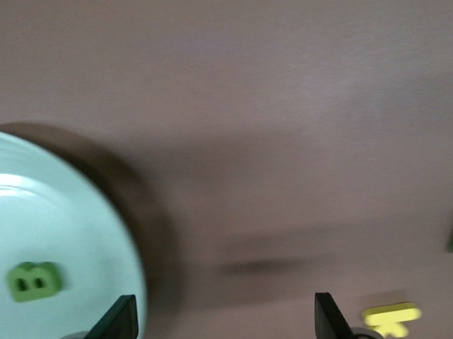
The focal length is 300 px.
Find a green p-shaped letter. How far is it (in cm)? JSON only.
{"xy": [32, 280], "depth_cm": 19.3}
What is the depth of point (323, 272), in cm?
20.3
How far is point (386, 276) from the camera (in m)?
0.202
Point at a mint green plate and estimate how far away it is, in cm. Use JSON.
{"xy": [54, 218], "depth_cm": 19.2}
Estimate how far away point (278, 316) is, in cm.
21.0
